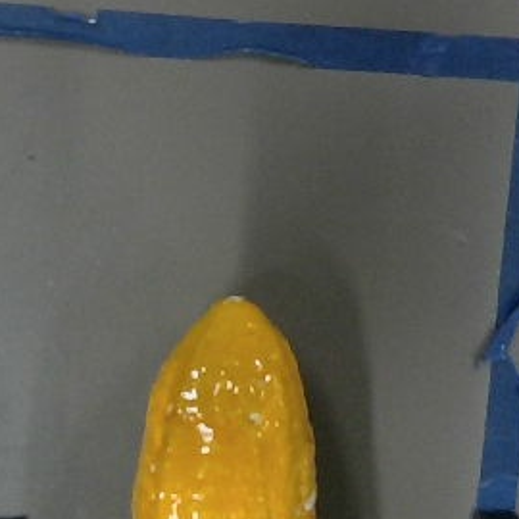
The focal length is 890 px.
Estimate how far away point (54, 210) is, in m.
0.209
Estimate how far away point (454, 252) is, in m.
0.212
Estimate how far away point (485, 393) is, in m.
0.216
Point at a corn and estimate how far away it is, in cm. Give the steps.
Location: (225, 491)
Endpoints: (135, 493), (314, 493)
Apparent span = 314 - 135 = 179 px
Actual span: about 3.8 cm
Distance from the camera = focal length * actual span / apparent span = 890 * 3.8 / 179 = 18.9 cm
